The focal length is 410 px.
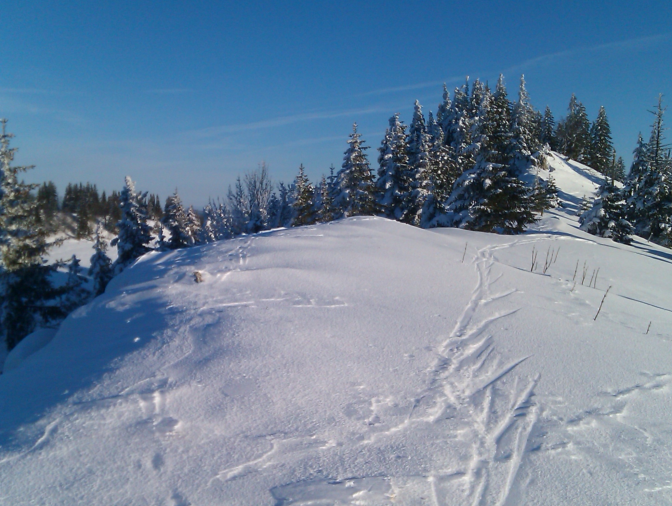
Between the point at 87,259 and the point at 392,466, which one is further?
the point at 87,259

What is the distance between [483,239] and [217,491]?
11892 mm

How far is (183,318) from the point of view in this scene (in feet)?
16.4

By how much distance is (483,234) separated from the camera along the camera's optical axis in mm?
14312

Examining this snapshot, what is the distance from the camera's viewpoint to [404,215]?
24963mm

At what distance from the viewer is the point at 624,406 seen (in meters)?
3.96

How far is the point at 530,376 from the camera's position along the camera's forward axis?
444 cm

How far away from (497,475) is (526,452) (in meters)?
0.42

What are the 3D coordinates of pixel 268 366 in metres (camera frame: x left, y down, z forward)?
(0.67, 1.12, 4.09)

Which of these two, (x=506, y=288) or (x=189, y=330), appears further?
(x=506, y=288)

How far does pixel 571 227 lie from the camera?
26.7 m

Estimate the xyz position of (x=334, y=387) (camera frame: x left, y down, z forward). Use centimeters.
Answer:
(2, 126, 392)

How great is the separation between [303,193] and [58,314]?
1672cm

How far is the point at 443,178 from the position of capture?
28.1 metres

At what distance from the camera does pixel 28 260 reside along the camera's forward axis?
15661mm

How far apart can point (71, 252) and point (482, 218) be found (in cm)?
5588

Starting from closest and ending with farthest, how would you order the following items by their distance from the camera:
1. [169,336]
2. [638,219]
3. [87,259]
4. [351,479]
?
[351,479] < [169,336] < [638,219] < [87,259]

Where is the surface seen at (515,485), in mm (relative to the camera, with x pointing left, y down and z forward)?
(-1256, 1623, 2944)

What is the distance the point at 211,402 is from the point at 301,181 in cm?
2613

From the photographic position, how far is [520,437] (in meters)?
3.46

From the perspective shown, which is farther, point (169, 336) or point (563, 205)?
point (563, 205)

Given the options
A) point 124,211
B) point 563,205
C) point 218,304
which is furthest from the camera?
point 563,205

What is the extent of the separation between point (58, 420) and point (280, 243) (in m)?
5.26
